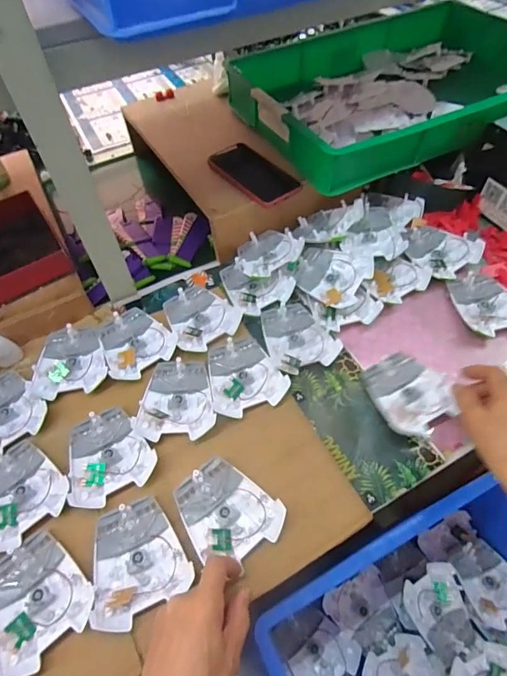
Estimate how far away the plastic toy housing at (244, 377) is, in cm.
54.3
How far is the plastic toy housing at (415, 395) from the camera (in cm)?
51.4
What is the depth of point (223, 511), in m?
0.432
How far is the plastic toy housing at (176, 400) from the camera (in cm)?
52.7
